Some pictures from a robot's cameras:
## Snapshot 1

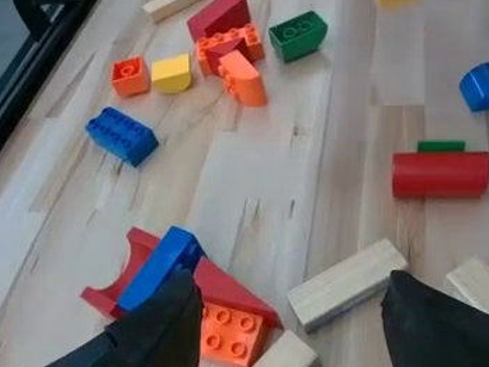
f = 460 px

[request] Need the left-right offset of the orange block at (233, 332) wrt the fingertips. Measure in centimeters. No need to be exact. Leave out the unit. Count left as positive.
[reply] +2
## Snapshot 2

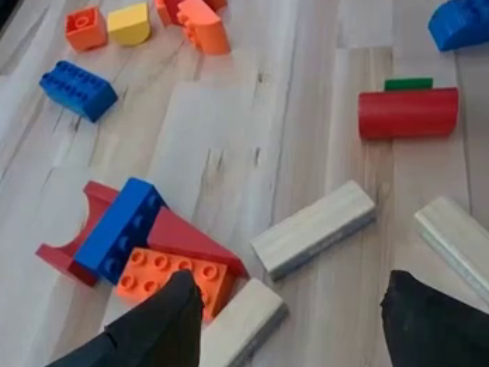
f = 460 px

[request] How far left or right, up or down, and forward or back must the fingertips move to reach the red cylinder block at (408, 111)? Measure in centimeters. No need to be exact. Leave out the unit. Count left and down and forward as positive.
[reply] -9, -2, +20
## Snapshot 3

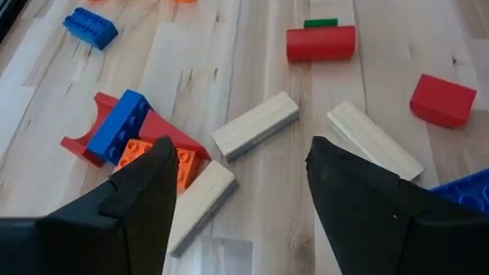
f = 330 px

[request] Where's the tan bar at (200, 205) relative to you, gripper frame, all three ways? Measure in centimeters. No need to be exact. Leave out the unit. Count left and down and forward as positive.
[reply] +2, +11, +11
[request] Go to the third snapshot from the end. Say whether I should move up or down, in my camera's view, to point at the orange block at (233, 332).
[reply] down
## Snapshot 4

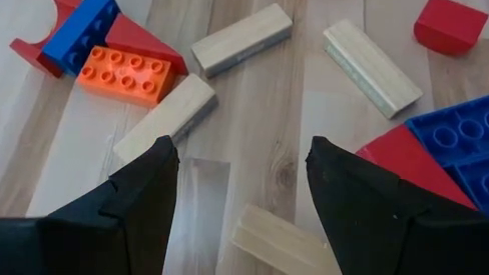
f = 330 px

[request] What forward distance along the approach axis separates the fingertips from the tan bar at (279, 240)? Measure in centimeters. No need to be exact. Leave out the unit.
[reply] 5
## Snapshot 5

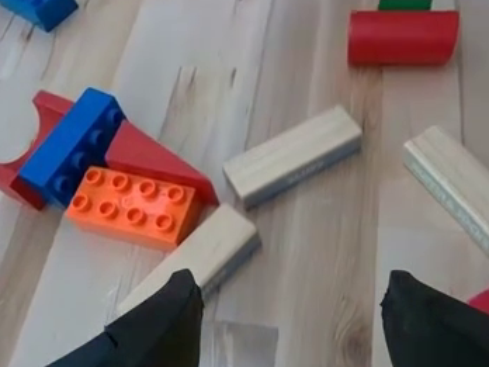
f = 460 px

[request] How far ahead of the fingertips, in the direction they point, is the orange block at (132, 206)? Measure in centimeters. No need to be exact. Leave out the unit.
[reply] 13
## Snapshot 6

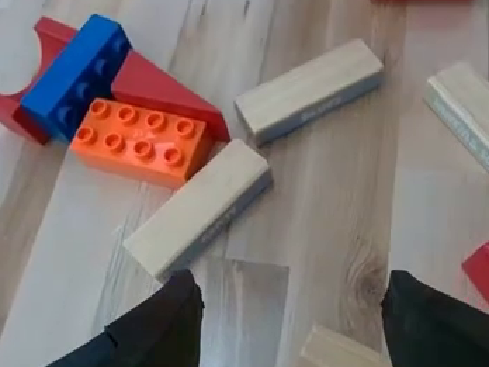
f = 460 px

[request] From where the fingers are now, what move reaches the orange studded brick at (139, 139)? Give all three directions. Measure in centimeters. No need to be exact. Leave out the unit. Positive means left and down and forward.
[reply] +6, -1, +13
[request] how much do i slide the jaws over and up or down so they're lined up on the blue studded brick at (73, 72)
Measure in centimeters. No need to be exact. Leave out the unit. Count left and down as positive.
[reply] +10, -5
